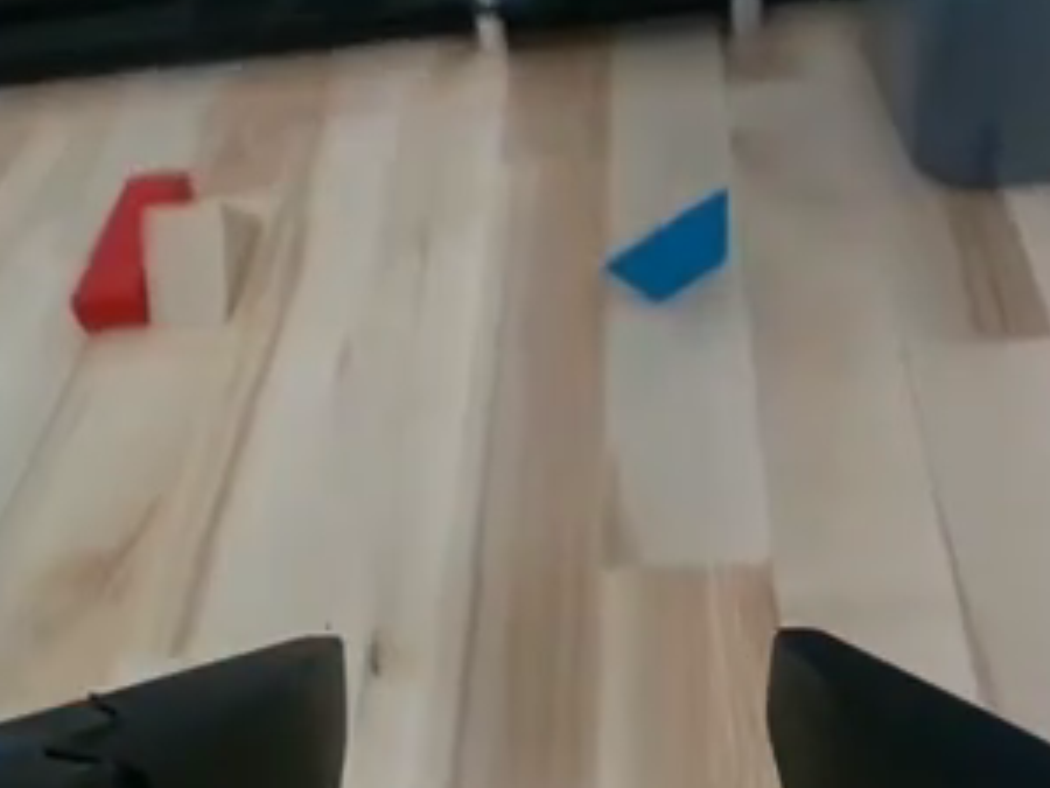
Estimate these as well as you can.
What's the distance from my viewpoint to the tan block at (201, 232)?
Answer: Depth: 0.397 metres.
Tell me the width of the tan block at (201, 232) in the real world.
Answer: Best guess: 0.033 metres.
